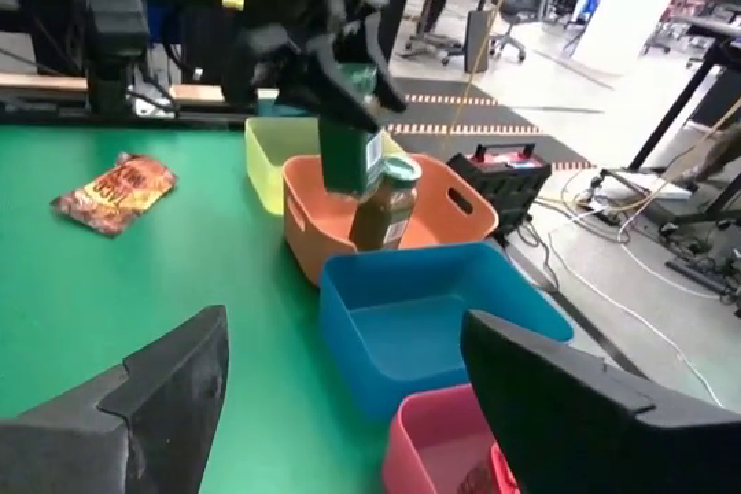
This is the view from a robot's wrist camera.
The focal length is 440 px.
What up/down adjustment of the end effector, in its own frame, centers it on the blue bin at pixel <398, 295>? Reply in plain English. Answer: In gripper coordinates, the vertical correction needed to align with the blue bin at pixel <398, 295> is 5.4 in down.
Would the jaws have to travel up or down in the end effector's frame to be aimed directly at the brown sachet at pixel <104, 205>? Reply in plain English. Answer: For pointing at the brown sachet at pixel <104, 205>, the required vertical shift in the gripper's frame is down.
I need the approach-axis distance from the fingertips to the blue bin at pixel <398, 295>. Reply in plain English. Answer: The blue bin at pixel <398, 295> lies ahead of the gripper tips, along the gripper axis, by 11.6 in.
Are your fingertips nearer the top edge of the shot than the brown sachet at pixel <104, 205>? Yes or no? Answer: No.
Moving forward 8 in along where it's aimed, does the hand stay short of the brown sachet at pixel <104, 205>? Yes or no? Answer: Yes.
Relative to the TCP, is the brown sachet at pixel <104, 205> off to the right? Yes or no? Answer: No.
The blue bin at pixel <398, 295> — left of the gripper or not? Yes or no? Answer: No.
